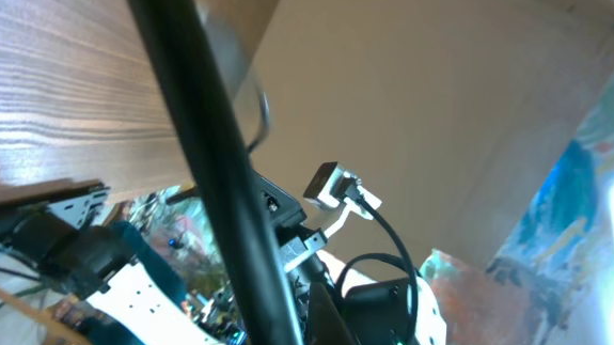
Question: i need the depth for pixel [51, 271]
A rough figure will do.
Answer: 41 cm.

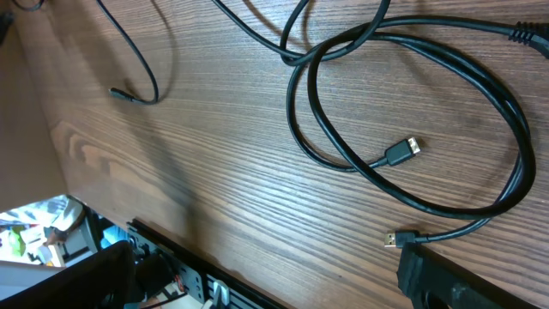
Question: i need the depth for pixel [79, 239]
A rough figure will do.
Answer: 207 cm.

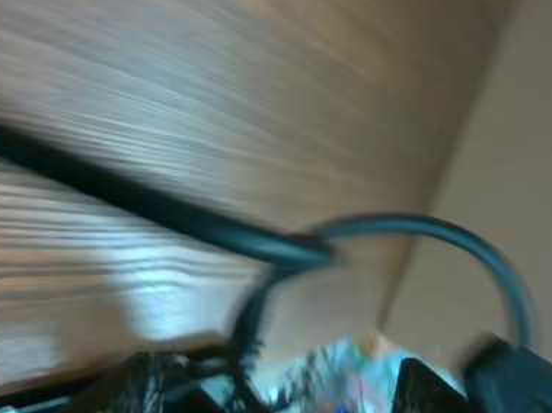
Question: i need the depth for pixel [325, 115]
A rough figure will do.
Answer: 53 cm.

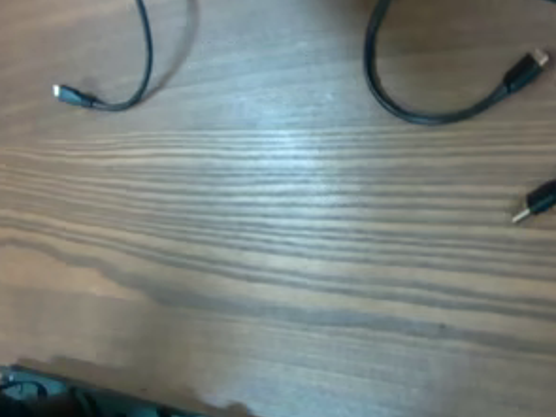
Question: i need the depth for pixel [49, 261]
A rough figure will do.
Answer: 62 cm.

